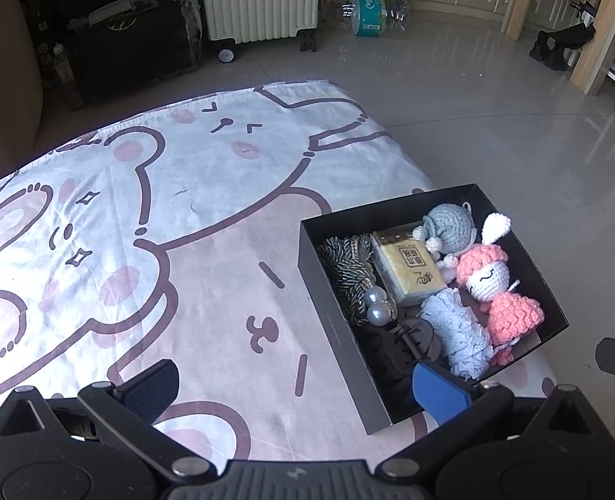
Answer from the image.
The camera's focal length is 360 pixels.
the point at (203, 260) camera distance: 0.349 meters.
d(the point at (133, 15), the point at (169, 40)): 0.136 meters.
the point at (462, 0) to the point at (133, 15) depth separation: 0.759 meters.
